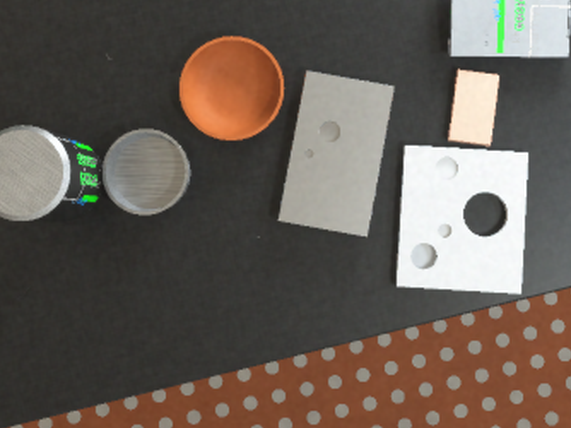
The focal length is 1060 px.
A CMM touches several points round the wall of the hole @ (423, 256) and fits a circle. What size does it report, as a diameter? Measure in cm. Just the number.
2.3

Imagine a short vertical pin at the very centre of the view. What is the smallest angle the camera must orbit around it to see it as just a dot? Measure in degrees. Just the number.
5

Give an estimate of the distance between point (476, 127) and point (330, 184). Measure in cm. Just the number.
13.5

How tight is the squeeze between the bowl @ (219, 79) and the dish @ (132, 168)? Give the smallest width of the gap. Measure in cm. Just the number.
2.0

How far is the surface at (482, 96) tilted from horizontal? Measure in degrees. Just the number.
0

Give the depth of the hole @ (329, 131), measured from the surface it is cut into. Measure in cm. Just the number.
0.5

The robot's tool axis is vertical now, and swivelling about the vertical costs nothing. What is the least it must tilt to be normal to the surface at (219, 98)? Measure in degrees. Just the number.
1

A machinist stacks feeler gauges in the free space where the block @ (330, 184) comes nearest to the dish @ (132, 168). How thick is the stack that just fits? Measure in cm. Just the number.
8.1

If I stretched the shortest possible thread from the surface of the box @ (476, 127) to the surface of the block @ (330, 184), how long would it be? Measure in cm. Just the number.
5.3

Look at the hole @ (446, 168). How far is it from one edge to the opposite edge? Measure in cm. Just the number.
2.0

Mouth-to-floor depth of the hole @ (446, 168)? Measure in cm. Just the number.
0.4

